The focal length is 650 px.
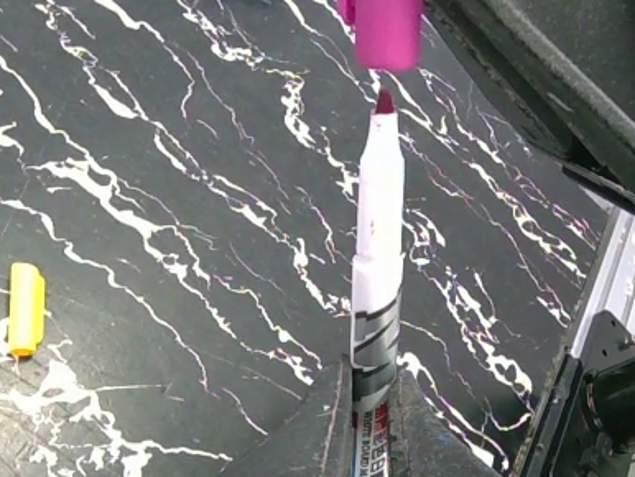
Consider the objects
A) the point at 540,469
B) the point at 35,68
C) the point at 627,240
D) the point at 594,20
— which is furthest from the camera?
the point at 627,240

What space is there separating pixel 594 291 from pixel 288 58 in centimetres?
33.1

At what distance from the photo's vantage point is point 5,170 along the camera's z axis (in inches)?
13.34

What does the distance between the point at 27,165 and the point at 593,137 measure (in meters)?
0.302

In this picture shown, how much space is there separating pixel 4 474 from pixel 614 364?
1.468 ft

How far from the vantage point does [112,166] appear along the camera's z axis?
1.220ft

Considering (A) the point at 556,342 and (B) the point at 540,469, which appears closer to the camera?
(B) the point at 540,469

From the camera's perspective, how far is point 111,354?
1.037 feet

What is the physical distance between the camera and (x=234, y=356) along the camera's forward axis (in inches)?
13.74

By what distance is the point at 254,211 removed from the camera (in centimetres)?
40.7

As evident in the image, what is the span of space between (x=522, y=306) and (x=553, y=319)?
3.5cm

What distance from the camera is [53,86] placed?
1.243 feet

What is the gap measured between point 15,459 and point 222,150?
21.8cm

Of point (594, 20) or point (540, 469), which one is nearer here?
point (594, 20)

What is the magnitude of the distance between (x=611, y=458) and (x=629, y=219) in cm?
30.3

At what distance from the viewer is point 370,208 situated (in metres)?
0.120

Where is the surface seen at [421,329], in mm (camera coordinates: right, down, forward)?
(71, 62, 429)

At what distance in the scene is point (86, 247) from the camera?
0.339m

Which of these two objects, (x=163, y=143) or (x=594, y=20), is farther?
(x=163, y=143)

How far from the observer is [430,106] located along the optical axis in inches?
22.31

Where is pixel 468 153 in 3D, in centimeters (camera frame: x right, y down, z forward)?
(13.1, -7.3, 56.0)

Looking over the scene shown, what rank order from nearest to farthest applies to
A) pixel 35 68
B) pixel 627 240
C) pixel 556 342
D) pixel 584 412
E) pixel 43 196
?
pixel 43 196 < pixel 35 68 < pixel 584 412 < pixel 556 342 < pixel 627 240

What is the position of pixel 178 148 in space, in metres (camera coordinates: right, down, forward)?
(-0.082, -0.052, 0.402)
